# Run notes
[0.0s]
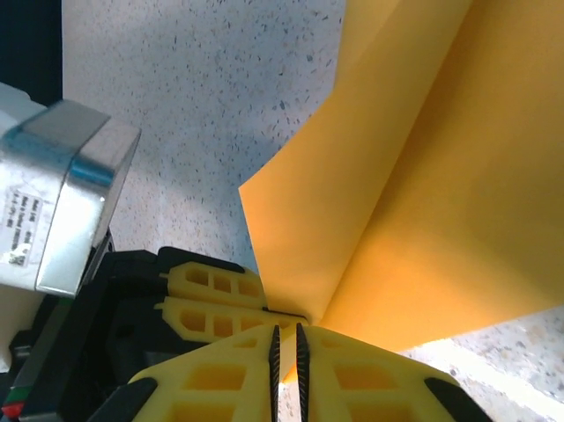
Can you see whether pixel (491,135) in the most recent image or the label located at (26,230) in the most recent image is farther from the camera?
pixel (491,135) in the most recent image
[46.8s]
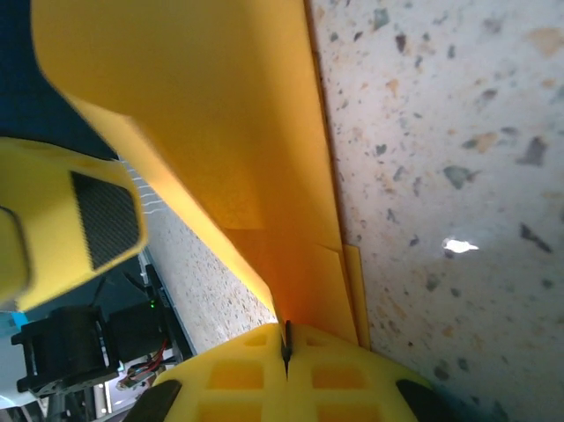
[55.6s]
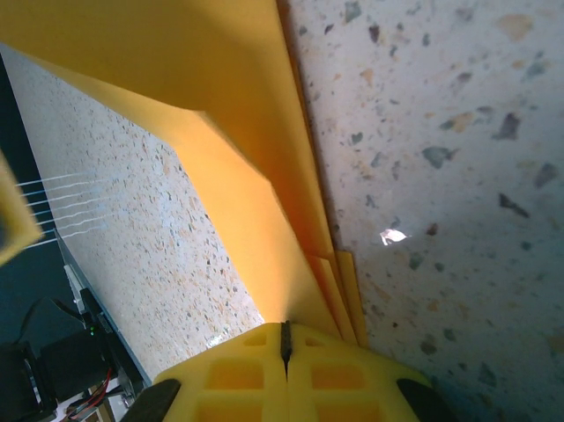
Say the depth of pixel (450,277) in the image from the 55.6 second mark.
2.2 inches
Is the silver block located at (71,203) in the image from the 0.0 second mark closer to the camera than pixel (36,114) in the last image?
yes
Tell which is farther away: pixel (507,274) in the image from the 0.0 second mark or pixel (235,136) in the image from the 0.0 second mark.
pixel (235,136) in the image from the 0.0 second mark
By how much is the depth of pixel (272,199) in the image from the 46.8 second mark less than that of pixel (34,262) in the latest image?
20.8 inches
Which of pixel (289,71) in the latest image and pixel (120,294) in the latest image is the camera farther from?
pixel (120,294) in the latest image
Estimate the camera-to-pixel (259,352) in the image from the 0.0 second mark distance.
2.9 inches
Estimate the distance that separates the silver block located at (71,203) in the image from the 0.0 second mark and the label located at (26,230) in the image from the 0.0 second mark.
0.6 inches
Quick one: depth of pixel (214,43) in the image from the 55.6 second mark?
3.0 inches
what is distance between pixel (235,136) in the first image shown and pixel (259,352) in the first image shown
6.2 inches
